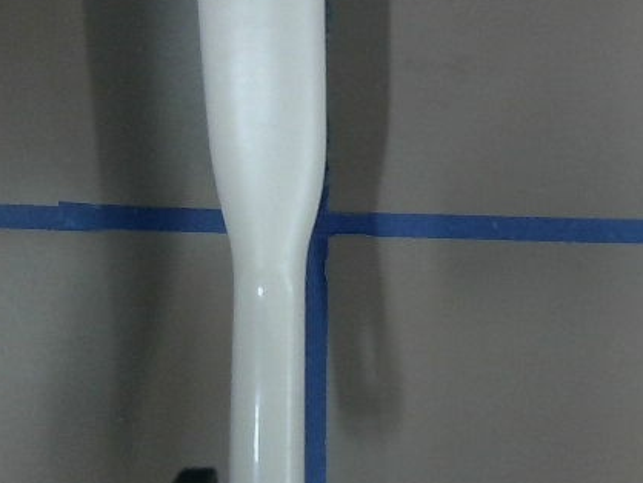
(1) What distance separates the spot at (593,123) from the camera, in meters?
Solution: 0.27 meters
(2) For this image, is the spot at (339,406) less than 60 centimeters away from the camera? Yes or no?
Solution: yes
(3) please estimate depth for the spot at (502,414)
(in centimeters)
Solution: 30 centimeters
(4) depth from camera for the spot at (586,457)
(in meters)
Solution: 0.31 meters
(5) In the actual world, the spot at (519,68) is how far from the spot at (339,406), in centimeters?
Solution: 16 centimeters
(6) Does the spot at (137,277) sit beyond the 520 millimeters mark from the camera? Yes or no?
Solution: no
